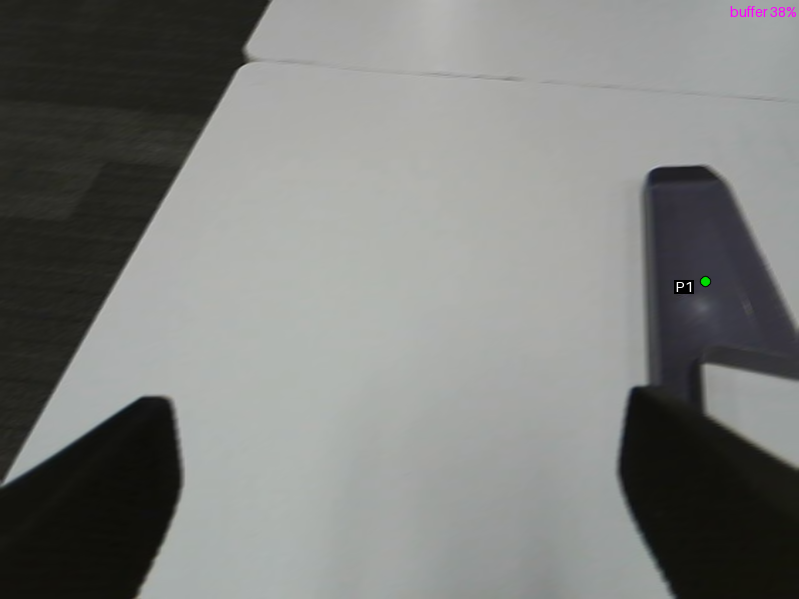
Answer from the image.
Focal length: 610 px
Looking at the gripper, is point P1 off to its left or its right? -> Right
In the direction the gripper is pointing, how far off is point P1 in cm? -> 34.9 cm
